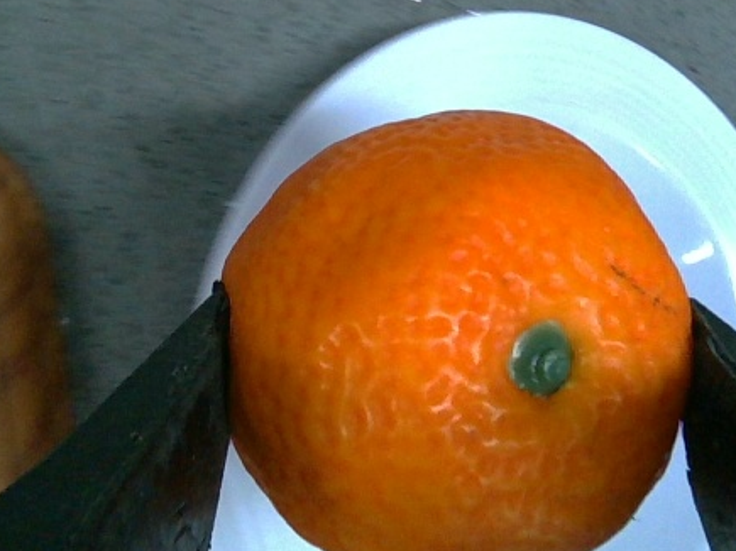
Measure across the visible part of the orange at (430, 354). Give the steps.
True size ≈ 6.2 cm
Edge pixels: (231, 364), (691, 342)
Size in the image = sqrt((691 - 231)^2 + (364 - 342)^2) = 461 px
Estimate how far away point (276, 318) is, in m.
0.08
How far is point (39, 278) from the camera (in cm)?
16.3
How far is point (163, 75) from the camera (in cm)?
19.0
